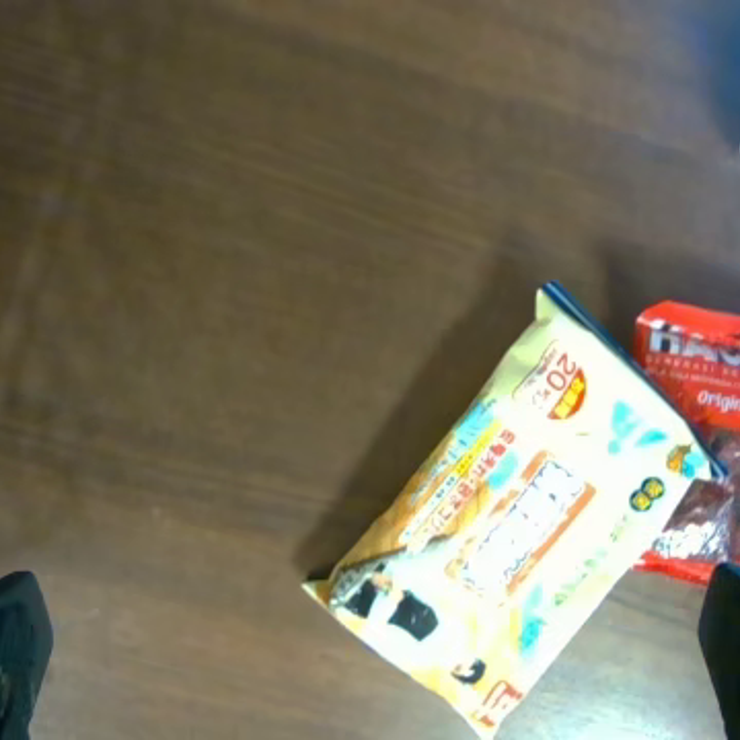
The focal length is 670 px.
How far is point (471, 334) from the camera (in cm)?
38.0
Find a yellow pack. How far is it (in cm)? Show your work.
Pixel: (512, 512)
Edge pixels: (383, 657), (643, 374)
Apparent size = sqrt((643 - 383)^2 + (657 - 374)^2) = 384 px
Physical size ≈ 20.0 cm
Distance from the camera = focal length * physical size / apparent size = 670 * 20.0 / 384 = 34.9 cm
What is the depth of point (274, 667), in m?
0.376
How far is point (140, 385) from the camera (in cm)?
36.5
